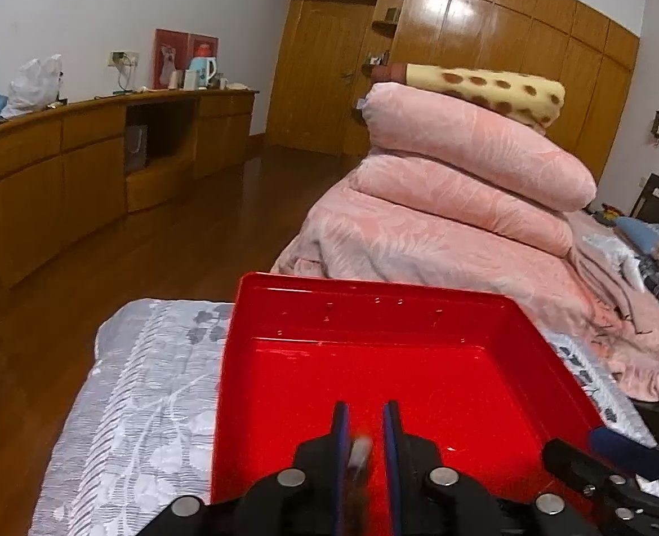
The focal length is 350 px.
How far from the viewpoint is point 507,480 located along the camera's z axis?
7.65 inches

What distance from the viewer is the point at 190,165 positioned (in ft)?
6.336

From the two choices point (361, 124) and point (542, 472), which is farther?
point (361, 124)

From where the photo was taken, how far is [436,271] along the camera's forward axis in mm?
682

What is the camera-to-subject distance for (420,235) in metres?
0.743

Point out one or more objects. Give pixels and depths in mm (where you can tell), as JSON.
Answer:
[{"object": "wooden sideboard", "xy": [84, 163]}, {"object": "blurred brown beaded bracelet", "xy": [356, 479]}, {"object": "grey leaf-patterned cloth", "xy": [141, 389], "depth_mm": 224}, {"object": "red tray", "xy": [366, 290], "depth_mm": 283}]

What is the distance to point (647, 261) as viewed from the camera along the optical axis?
2.971ft

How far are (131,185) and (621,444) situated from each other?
1885 millimetres

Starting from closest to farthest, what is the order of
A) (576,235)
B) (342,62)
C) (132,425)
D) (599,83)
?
(132,425), (576,235), (599,83), (342,62)

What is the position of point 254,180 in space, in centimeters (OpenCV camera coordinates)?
(-54.2, -63.8, 239.9)

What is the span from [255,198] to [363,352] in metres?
1.903

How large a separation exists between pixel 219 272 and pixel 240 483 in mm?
1196

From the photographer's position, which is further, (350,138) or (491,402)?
(350,138)

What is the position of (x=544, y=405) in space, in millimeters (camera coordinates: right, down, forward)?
(180, 110, 232)

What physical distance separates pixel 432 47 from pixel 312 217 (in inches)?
109.91

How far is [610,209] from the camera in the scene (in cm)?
192.3

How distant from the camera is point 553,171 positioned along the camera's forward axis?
0.718 m

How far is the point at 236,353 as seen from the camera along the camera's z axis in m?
0.222
